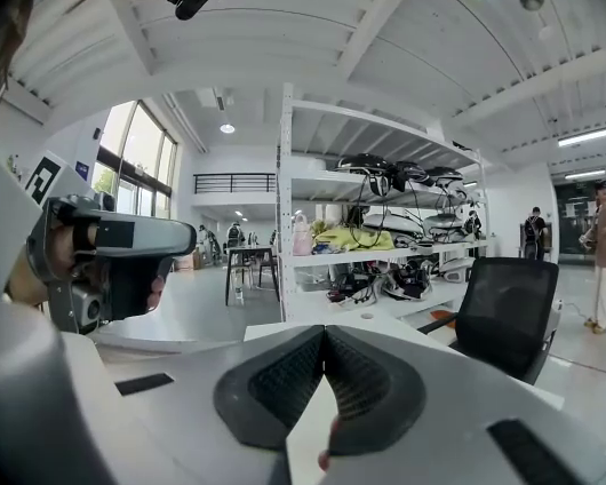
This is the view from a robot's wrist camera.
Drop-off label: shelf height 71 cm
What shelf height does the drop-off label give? 71 cm
Distance from camera to point <359, 97> minus distance to point <320, 254>: what is it, in metres? Just the number. 0.61
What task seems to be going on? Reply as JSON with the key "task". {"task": "unclear; hand-held grippers are being held up in a workshop, with nothing clearly gripped"}
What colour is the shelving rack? White
i need the depth for point <257, 106>
I need it in metres. Just the number. 4.68
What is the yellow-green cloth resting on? A shelf of the white rack
